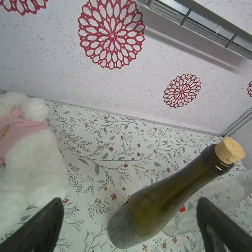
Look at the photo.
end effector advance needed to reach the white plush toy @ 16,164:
0.16 m.
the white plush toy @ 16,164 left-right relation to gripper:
Left.
